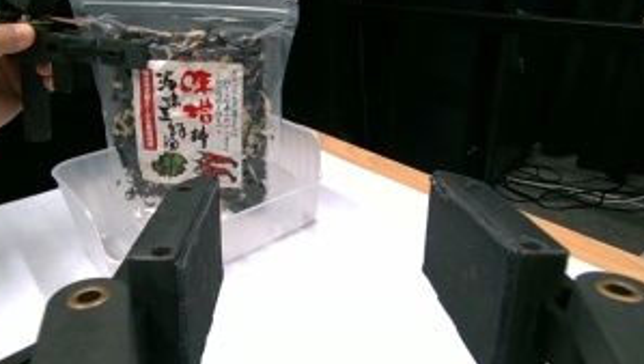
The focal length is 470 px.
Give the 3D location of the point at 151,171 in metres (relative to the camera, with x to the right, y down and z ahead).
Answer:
(-0.165, -0.010, 0.440)

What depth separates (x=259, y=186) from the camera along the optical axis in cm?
46.0

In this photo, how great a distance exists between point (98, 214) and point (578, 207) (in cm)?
178.6

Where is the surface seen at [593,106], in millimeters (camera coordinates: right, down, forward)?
(1104, -308, 1993)

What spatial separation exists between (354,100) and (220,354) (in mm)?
1455

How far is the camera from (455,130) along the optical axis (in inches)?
68.56

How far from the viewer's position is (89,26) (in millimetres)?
390

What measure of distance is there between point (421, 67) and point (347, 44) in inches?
12.13

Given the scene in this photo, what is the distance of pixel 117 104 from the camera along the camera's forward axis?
16.40 inches

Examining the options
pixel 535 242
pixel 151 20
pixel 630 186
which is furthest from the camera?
pixel 630 186

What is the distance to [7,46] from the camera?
0.357 m

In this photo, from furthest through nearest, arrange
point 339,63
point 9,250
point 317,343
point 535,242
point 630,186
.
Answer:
point 630,186 > point 339,63 > point 9,250 > point 317,343 > point 535,242

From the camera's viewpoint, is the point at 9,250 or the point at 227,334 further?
the point at 9,250

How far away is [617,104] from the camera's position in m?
1.920

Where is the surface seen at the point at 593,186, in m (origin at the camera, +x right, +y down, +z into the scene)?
(1.075, 0.017, 1.944)

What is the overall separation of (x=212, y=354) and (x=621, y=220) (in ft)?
5.852

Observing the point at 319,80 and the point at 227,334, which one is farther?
the point at 319,80

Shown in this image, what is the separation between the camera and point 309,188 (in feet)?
1.494

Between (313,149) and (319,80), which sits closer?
(313,149)

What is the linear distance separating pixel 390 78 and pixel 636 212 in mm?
1038

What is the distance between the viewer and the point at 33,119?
1.379 feet

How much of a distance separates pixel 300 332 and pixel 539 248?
0.301 metres

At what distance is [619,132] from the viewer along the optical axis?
1.944m
